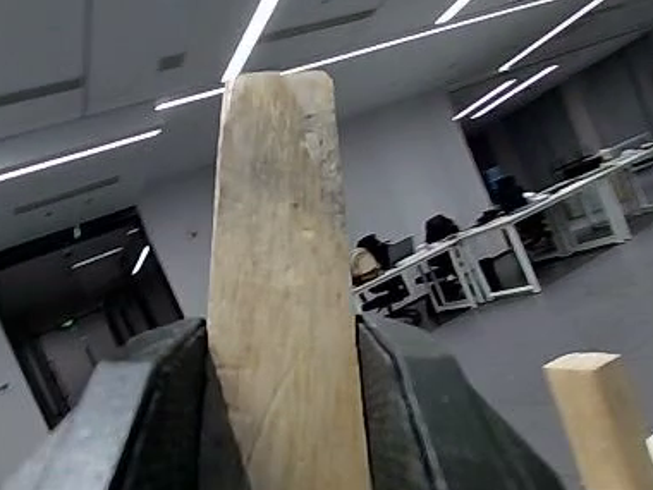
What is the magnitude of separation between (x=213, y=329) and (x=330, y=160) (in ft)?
0.15

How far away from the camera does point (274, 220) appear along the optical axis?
10.9 cm

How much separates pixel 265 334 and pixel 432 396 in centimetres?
3.8

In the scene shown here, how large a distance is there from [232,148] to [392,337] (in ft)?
0.19

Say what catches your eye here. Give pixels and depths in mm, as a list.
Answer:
- wooden bar [272,179]: 114 mm

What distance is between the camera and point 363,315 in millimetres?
99

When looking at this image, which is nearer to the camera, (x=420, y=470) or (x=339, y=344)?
(x=420, y=470)

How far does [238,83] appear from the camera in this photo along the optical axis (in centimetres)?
12.5

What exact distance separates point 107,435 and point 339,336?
1.85 inches

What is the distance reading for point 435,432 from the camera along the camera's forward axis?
2.44 inches

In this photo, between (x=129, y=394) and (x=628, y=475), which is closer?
(x=129, y=394)

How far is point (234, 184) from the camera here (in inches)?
4.42

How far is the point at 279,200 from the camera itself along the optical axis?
0.366 feet

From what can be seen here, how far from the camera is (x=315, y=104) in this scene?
0.12 metres

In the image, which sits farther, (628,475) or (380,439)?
(628,475)

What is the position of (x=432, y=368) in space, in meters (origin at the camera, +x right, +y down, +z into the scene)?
(0.015, 0.018, 0.073)

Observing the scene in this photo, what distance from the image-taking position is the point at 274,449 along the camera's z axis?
0.08 m

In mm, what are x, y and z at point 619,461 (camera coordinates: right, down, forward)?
(98, 72, 167)
